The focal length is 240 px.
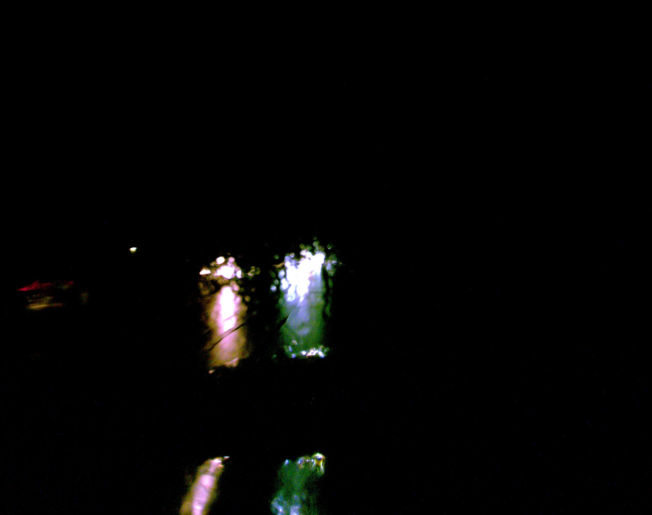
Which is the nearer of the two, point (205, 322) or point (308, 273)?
point (205, 322)

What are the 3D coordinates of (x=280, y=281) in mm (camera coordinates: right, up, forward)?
(-3500, -1775, 17213)

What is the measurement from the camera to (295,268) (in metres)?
28.4

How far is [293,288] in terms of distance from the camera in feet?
43.0

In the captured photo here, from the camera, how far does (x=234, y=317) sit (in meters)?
6.54

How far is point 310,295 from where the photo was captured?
1037 centimetres

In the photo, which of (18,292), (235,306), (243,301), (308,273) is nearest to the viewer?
(18,292)

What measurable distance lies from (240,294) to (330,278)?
9829 millimetres

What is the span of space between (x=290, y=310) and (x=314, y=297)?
8.60 feet

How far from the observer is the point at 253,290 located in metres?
11.8

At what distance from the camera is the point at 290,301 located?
875 centimetres

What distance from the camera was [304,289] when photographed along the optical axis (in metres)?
12.7

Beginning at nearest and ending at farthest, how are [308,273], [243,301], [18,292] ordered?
1. [18,292]
2. [243,301]
3. [308,273]

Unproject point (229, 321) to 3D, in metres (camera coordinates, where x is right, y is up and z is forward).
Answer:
(-2.61, -1.67, 6.33)

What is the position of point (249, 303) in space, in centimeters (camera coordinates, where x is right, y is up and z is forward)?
(-279, -163, 843)

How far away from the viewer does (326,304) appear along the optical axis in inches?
326

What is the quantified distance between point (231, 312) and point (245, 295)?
3.16 m

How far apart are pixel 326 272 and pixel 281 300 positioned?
18975mm

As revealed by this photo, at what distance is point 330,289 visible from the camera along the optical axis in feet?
40.6

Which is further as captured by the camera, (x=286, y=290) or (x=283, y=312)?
(x=286, y=290)

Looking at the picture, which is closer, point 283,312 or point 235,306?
point 283,312

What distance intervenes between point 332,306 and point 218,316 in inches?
133

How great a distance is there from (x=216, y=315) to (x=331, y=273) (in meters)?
19.7
